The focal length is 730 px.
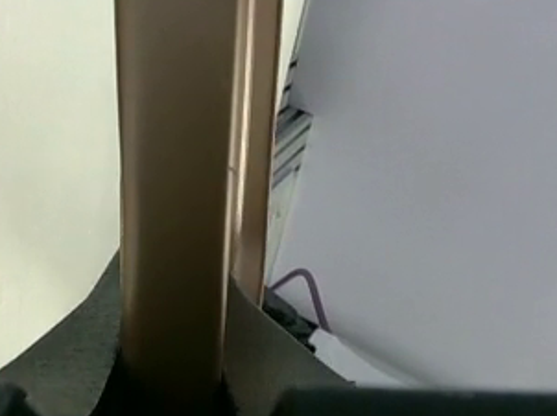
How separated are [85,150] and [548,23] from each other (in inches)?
18.61

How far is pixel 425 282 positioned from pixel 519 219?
0.479 ft

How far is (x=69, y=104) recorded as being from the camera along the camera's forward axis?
40.7 centimetres

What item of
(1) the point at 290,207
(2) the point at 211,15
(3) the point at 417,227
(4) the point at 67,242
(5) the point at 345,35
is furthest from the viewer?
(1) the point at 290,207

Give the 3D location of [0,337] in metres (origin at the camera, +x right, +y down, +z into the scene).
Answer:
(-0.179, 0.084, 0.455)

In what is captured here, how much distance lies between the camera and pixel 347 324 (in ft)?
3.250

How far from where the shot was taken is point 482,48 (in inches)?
29.21

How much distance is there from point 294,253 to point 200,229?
0.903m

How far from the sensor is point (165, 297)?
7.8cm

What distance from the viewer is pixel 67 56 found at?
385 mm

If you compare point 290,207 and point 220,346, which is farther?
point 290,207

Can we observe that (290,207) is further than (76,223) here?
Yes

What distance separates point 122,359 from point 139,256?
0.014 metres

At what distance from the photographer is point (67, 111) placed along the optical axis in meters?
0.410

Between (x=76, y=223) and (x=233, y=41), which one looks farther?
(x=76, y=223)

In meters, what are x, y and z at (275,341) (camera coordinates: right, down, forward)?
(-0.001, 0.016, 0.091)

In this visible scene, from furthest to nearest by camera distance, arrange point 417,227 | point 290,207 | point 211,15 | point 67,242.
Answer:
point 290,207 > point 417,227 > point 67,242 > point 211,15

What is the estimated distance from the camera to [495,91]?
0.758 m

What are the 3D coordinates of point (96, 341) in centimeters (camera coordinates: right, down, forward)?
(-2.2, 1.6, 8.8)

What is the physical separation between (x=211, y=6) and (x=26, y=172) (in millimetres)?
362

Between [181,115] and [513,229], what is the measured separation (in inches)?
31.41

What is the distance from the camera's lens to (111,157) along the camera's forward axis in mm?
481

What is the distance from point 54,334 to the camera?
0.089 m
